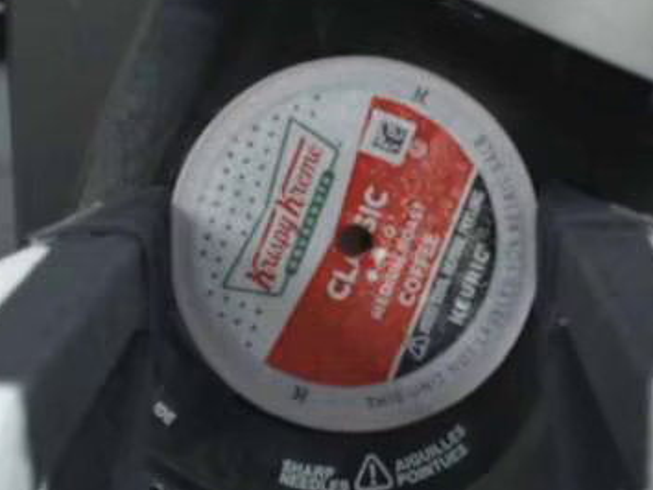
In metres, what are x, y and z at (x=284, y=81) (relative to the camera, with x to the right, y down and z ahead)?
(-0.004, -0.017, 0.124)

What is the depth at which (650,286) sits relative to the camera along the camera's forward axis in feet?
0.289

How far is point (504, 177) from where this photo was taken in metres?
0.125

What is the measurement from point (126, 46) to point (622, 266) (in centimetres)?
20.7

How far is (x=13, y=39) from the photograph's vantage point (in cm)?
30.1

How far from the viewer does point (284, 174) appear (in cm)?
12.6

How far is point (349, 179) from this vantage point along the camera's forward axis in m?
0.126

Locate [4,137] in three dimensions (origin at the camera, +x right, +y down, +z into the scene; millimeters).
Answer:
(-148, -50, 542)

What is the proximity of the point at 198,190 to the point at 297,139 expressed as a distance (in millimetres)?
12

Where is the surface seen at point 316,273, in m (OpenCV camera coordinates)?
(-0.001, 0.003, 0.129)

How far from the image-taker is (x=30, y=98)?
31.4cm

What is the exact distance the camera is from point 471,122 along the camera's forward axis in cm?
12.4

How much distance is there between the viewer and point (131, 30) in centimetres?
27.5

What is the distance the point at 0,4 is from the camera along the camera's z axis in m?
0.571

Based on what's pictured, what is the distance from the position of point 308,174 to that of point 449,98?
0.017 m
